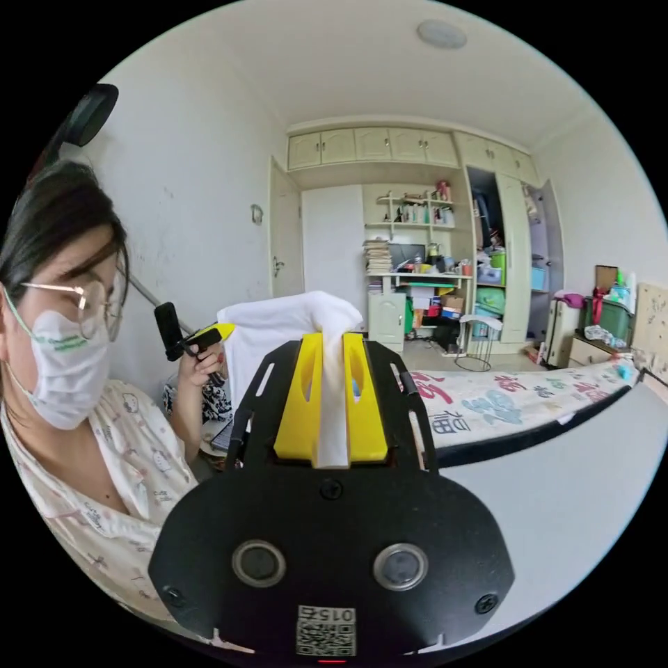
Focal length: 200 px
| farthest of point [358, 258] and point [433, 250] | Point [358, 258] |
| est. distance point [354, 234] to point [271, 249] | 4ft |
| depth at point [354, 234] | 9ft |
